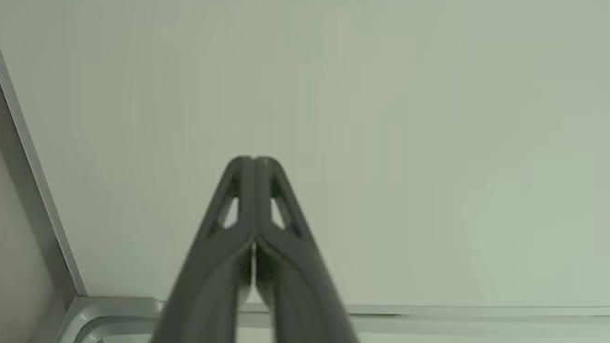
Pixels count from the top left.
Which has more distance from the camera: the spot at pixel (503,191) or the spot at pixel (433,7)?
the spot at pixel (503,191)
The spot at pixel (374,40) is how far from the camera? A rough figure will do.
58 centimetres
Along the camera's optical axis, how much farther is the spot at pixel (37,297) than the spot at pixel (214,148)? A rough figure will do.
11 centimetres
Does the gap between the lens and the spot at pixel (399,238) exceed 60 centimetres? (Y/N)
Y
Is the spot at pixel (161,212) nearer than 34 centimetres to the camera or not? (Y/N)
N
